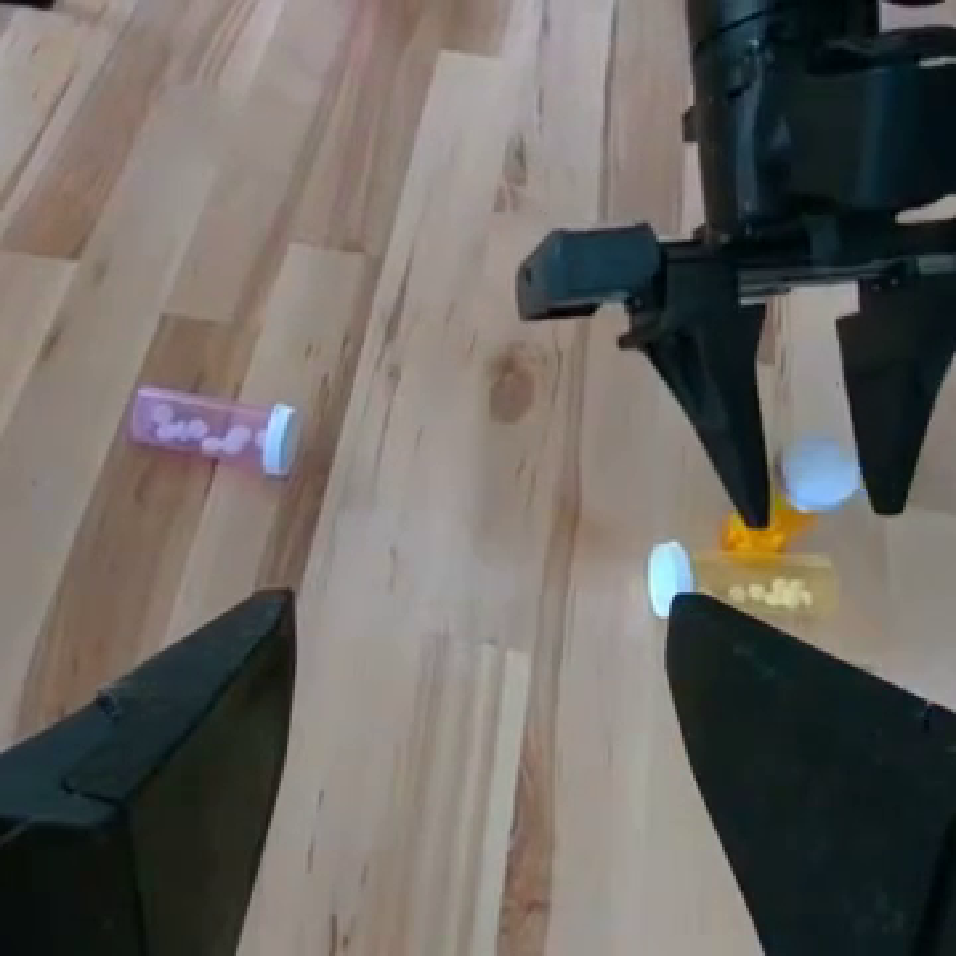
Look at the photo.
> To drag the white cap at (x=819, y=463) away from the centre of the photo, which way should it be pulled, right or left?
Right.
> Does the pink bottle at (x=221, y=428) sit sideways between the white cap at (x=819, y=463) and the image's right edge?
No.
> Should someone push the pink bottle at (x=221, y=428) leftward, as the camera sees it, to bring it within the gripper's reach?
No.
